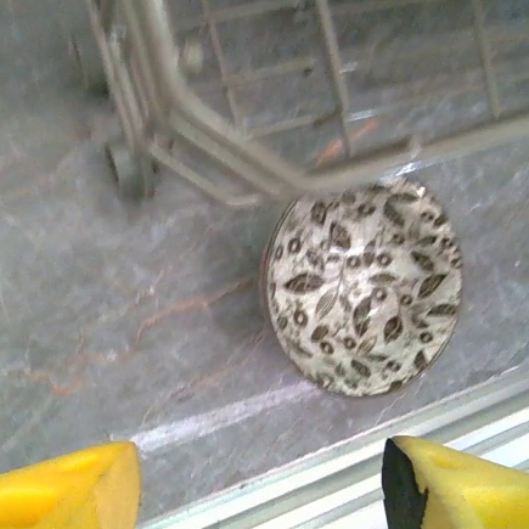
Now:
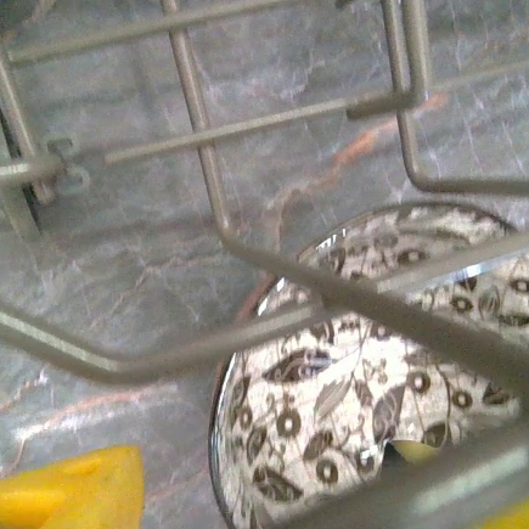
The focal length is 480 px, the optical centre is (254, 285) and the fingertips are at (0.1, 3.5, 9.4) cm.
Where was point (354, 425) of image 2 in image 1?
[341, 322]
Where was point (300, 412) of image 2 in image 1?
[307, 312]
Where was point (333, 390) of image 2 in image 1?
[327, 300]
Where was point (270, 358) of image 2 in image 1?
[286, 275]
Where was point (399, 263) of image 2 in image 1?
[358, 214]
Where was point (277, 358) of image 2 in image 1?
[290, 276]
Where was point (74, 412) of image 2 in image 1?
[169, 313]
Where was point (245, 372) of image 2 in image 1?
[273, 279]
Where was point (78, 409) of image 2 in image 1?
[171, 311]
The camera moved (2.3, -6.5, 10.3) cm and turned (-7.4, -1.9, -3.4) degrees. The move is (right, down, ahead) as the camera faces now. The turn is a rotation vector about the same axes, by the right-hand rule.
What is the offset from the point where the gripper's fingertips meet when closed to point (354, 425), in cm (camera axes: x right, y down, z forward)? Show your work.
In image 1: (341, 322)
Lens distortion: small
Without the rotation = (341, 322) rotated by (7.4, 1.9, 3.4) degrees = (357, 266)
Shift in y = 266 − 425 = -159 px
Pixels from centre = 266 − 285 = -19 px
Depth = (focal length × move down − pixels from centre × move ahead) / shift = (480 × (-6.5) − (-19) × 10.3) / (-159) = (-3120 − (-195.7)) / (-159) = -2924.3 / (-159) = 18.4 cm
Right of the camera = (x − centre x) × depth / focal length = (354 − 254) × 18.4 / 480 = 3.8 cm
Down from the camera = (y − centre y) × depth / focal length = (425 − 285) × 18.4 / 480 = 5.4 cm
From the fingertips = (right, down, depth) − fingertips = (3.8, 5.4, 18.4) − (0.1, 3.5, 9.4) = (3.7, 1.9, 9.0) cm
Between the fingers? no
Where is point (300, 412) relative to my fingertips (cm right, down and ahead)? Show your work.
In image 1: (307, 312)
Lens distortion: small
Without the rotation = (307, 312) rotated by (7.4, 1.9, 3.4) degrees = (323, 254)
Shift in y = 254 − 412 = -158 px
Pixels from centre = 254 − 285 = -31 px
Depth = (focal length × move down − pixels from centre × move ahead) / shift = (480 × (-6.5) − (-31) × 10.3) / (-158) = (-3120 − (-319.3)) / (-158) = -2800.7 / (-158) = 17.7 cm
Right of the camera = (x − centre x) × depth / focal length = (300 − 254) × 17.7 / 480 = 1.7 cm
Down from the camera = (y − centre y) × depth / focal length = (412 − 285) × 17.7 / 480 = 4.7 cm
From the fingertips = (right, down, depth) − fingertips = (1.7, 4.7, 17.7) − (0.1, 3.5, 9.4) = (1.6, 1.2, 8.3) cm
Between the fingers? no
